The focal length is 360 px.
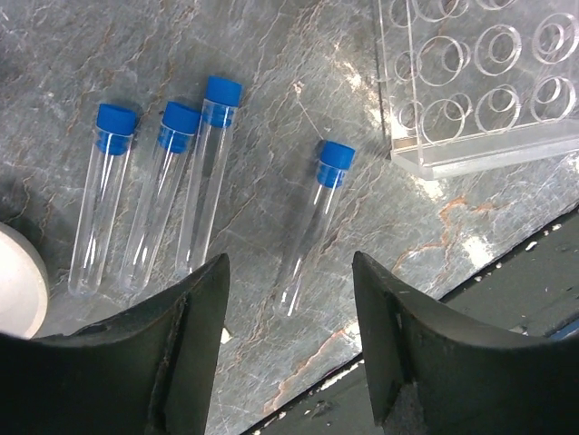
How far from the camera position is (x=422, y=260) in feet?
0.560

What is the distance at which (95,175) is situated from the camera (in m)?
0.146

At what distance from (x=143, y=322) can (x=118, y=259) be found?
8.9 cm

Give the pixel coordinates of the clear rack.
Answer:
(480, 100)

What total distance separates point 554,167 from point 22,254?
225mm

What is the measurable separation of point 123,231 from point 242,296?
6.1 cm

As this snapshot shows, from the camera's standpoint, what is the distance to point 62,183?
0.480 ft

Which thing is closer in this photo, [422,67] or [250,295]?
[422,67]

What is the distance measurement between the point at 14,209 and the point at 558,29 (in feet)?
0.769

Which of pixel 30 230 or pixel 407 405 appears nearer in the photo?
pixel 407 405

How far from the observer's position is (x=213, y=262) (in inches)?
5.28

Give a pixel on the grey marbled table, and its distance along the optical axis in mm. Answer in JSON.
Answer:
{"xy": [299, 54], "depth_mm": 136}

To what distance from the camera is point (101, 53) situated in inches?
5.18

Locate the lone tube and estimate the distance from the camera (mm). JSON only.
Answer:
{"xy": [317, 222], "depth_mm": 160}

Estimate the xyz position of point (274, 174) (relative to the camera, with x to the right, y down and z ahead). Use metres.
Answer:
(-0.006, -0.018, 0.152)

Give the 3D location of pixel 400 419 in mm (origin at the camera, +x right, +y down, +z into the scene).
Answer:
(27, 48, 84)

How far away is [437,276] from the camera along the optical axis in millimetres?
174

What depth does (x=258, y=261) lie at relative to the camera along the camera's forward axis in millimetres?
164

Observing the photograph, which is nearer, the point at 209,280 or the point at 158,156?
the point at 209,280

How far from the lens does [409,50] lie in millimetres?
139
